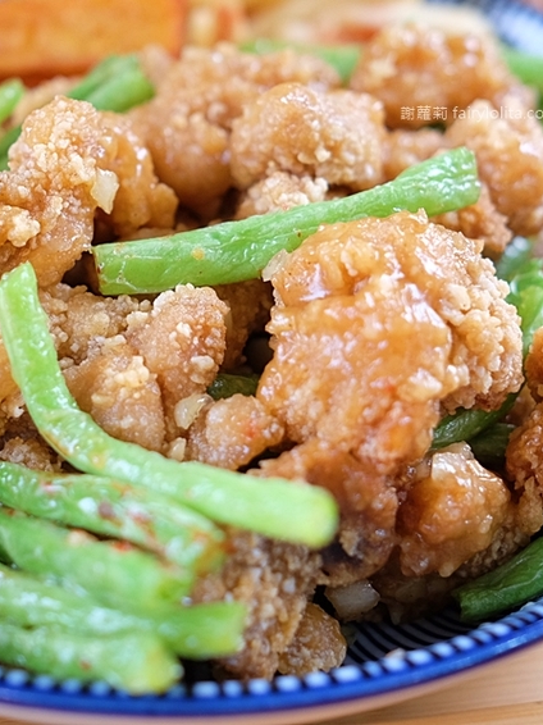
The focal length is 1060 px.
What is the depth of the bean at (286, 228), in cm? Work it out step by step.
Opposite edges: (97, 283), (478, 180)
Real size ≈ 7.2 cm
Size in the image = √((478 - 97)² + (283 - 180)²) = 395 px
Distance = focal length · real size / size in the image = 1060 · 7.2 / 395 = 19.3 cm
